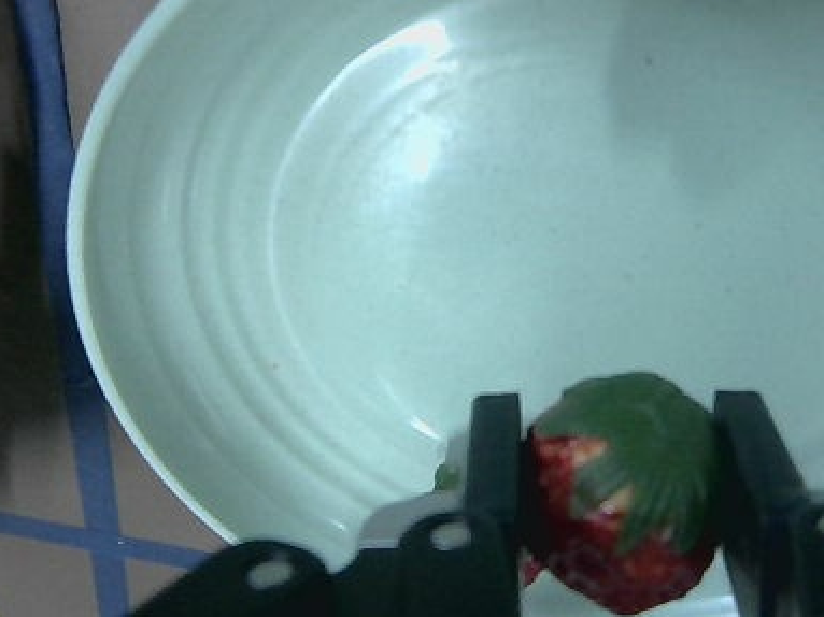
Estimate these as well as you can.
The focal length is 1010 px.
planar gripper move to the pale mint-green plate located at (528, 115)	left: 0.6 inches, then up: 1.9 inches
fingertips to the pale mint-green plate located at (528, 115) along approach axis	1.3 inches
